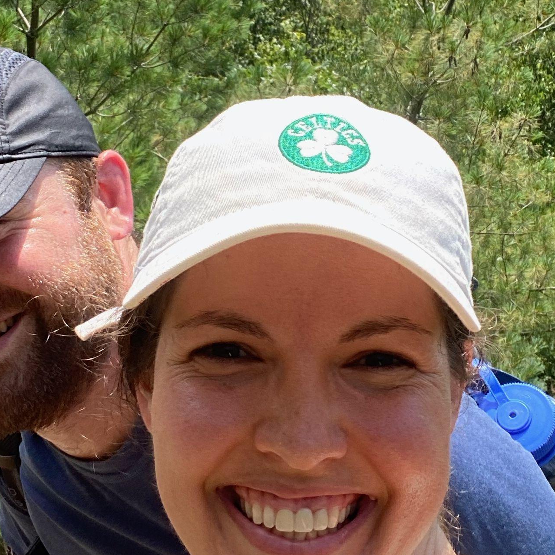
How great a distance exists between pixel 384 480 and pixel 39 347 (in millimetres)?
731

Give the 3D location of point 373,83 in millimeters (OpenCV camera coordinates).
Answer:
(492, -997, 5561)

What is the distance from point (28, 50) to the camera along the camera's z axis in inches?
147

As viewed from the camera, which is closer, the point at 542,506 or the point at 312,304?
the point at 312,304

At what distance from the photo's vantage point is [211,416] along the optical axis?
82 centimetres

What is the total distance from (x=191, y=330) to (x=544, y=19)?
6453 millimetres

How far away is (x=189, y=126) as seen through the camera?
406cm

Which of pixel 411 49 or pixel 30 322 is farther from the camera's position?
pixel 411 49

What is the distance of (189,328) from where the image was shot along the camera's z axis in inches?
32.8

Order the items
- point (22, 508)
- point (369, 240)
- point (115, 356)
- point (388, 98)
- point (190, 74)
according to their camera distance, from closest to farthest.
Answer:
point (369, 240) < point (115, 356) < point (22, 508) < point (190, 74) < point (388, 98)

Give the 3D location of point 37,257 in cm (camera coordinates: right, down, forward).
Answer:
(-32, -3, 148)

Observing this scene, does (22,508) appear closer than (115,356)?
No

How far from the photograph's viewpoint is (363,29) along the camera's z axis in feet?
20.0

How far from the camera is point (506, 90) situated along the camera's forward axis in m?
5.97

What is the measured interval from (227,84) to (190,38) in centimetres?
49

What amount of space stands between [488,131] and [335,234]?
16.5ft

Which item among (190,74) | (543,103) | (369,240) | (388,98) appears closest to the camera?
(369,240)

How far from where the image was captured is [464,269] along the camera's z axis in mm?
869

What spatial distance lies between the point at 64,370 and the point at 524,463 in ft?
1.91

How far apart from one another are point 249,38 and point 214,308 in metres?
4.22

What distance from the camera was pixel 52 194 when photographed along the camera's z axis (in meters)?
1.51

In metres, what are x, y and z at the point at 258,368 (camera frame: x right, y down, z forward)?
(-0.01, 0.07, 0.81)

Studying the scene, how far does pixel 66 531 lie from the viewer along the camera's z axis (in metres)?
1.49
